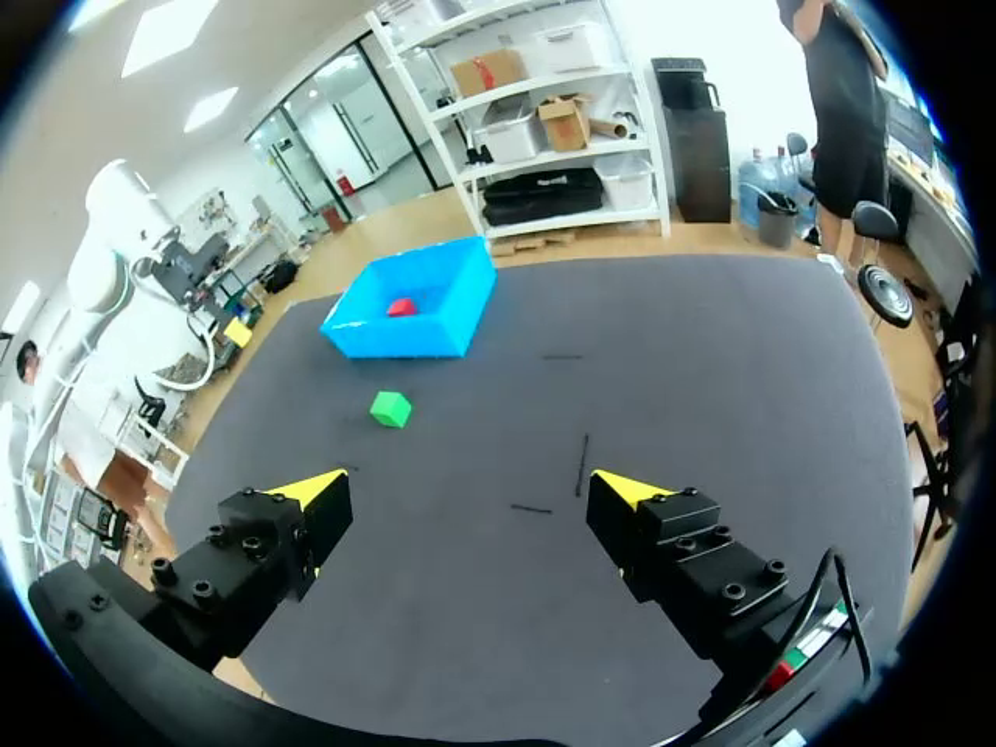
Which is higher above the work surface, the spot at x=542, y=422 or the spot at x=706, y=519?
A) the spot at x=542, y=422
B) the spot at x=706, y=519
B
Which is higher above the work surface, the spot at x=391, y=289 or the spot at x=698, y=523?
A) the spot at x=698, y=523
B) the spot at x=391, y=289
A
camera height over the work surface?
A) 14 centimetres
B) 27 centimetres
B
